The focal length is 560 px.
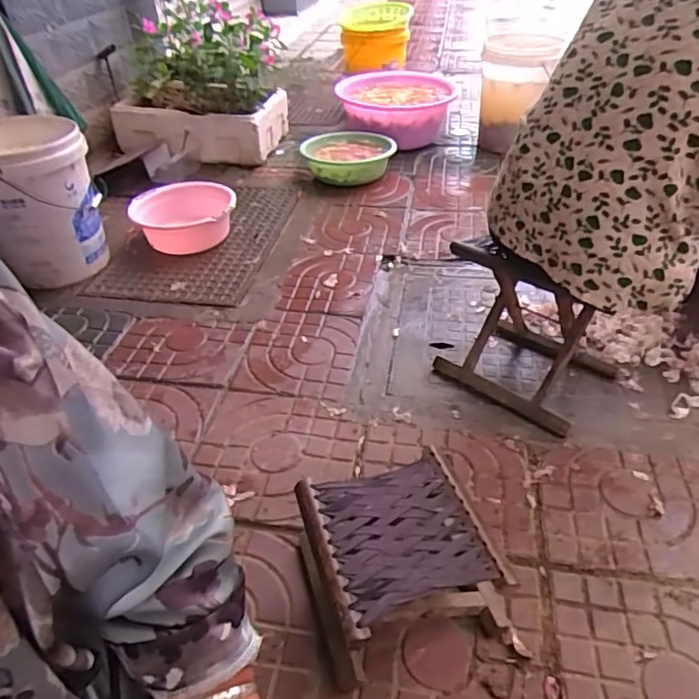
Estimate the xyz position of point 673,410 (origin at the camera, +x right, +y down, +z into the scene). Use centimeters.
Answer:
(66.0, 12.3, 113.2)

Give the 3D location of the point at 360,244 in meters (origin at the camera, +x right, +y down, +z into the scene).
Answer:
(0.033, -0.322, 1.709)

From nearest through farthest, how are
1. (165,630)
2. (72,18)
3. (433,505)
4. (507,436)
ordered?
(165,630) → (433,505) → (507,436) → (72,18)

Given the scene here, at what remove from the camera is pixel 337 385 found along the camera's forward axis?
3.977 ft

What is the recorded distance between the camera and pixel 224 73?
215.3 centimetres

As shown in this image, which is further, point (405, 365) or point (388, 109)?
point (388, 109)

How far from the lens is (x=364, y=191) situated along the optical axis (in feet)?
6.526

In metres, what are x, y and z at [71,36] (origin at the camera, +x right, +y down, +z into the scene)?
(-1.001, -1.130, 2.003)

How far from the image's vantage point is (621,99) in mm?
760

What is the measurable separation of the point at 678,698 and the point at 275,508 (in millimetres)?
631

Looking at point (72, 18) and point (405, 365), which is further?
point (72, 18)

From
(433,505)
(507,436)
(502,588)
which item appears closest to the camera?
(502,588)

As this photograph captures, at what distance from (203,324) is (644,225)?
1005mm

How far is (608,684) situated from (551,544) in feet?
0.683

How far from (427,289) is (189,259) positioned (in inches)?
28.16

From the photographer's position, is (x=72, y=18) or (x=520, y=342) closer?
(x=520, y=342)

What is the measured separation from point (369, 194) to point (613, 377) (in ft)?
3.602

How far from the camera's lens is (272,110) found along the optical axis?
2.309 m

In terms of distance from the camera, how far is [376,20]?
2.563 m

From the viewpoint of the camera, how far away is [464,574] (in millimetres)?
708

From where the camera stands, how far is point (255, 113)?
85.80 inches

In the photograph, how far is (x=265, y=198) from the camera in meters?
2.020

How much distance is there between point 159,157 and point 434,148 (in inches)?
43.72
